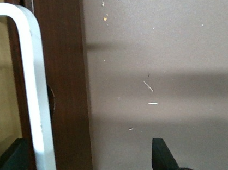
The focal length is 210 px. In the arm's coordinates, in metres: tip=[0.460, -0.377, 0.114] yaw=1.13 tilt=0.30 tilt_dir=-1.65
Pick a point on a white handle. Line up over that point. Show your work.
White handle: pixel (33, 94)
Going straight down, the gripper lands at: (121, 94)
Offset right in the image ≈ -0.023 m
Offset up in the image ≈ 0.050 m
Image right, in the arm's axes = (cos(yaw), sin(yaw)) = (cos(1.13), sin(1.13)) = (0.427, 0.904)
Image up, in the arm's axes = (-sin(yaw), cos(yaw)) = (-0.904, 0.427)
Move = offset right · image right + offset up · image up = -0.023 · (0.427, 0.904) + 0.050 · (-0.904, 0.427) = (-0.055, 0.001) m
New position = tip + move = (0.460, -0.377) + (-0.055, 0.001) = (0.405, -0.376) m
Length of the move = √((-0.055)² + 0.001²) = 0.055 m
Lined up before the move (within 0.02 m)? 0.055 ≥ 0.02, so no
